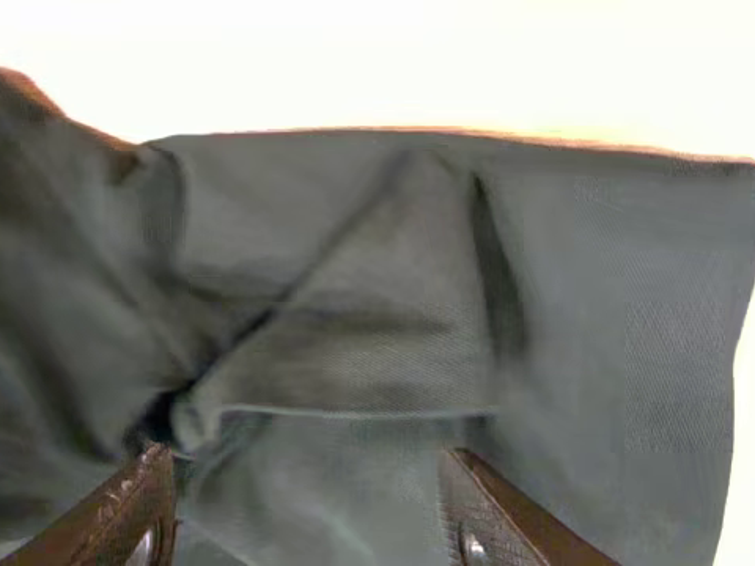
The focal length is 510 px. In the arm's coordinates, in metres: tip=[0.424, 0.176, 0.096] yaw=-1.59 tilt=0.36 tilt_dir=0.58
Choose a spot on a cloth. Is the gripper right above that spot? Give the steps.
Cloth: at (313, 304)
Going straight down, the gripper lands at: (362, 365)
Gap right in the picture ~ -0.018 m
Gap up in the picture ~ 0.017 m
Picture right, in the arm's axes = (cos(yaw), sin(yaw)) = (cos(-1.59), sin(-1.59)) = (-0.019, -1.000)
Picture up, in the arm's axes = (-sin(yaw), cos(yaw)) = (1.000, -0.019)
Move = gap right * picture right + gap up * picture up = -0.018 * (-0.019, -1.000) + 0.017 * (1.000, -0.019) = (0.017, 0.018) m
Target = tip + move = (0.424, 0.176) + (0.017, 0.018) = (0.441, 0.194) m
Length of the move = sqrt(0.017**2 + 0.018**2) = 0.025 m
Lined up (within 0.02 m)? 0.025 >= 0.02, so no
